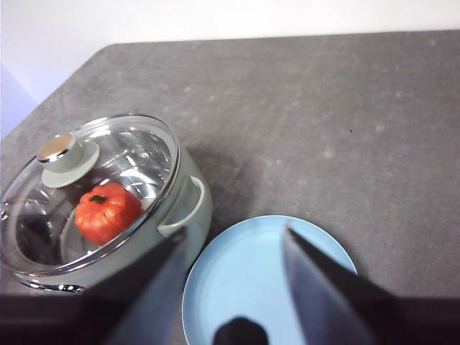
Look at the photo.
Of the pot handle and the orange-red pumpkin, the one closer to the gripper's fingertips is the pot handle.
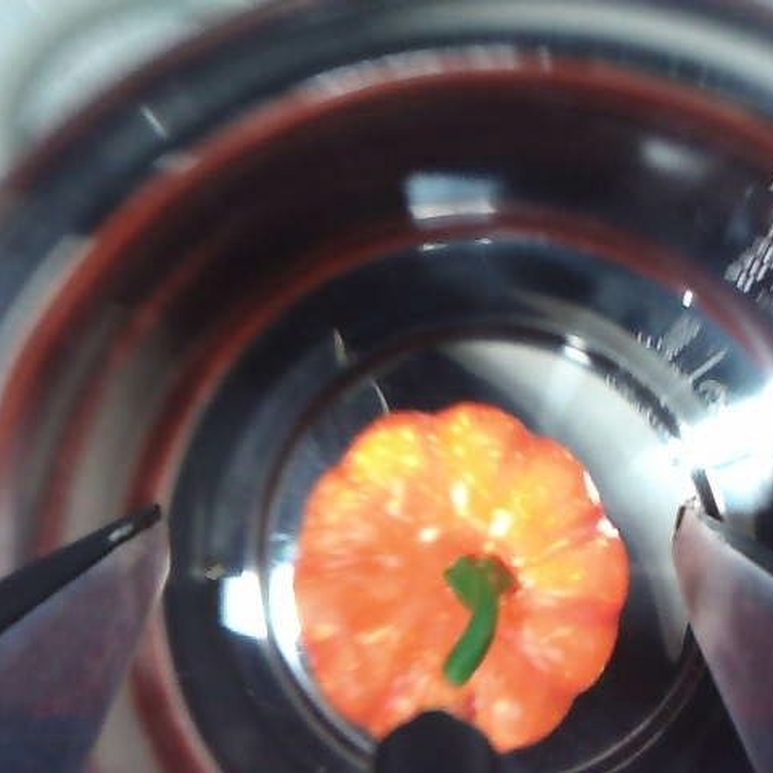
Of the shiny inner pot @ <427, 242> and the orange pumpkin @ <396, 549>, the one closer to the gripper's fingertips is the orange pumpkin.
